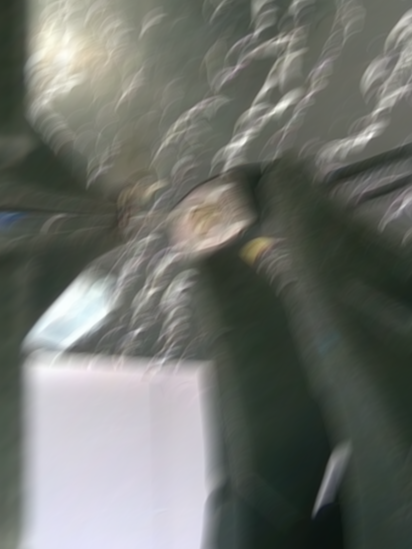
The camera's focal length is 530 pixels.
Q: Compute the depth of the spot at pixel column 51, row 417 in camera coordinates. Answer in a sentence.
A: That's 81.3cm.
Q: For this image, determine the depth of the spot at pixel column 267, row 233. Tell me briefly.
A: 14.2cm, roughly.
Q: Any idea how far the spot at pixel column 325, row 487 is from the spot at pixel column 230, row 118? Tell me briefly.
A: Close to 43.9cm.
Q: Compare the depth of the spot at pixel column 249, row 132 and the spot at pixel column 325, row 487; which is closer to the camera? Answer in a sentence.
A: The spot at pixel column 325, row 487 is closer to the camera.
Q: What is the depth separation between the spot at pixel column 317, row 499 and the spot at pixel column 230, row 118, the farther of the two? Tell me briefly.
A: Close to 38.1cm.
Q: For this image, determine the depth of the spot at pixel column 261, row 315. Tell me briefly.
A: Roughly 16.3cm from the viewpoint.
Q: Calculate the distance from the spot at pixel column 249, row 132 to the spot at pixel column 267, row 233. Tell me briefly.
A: approx 43.3cm
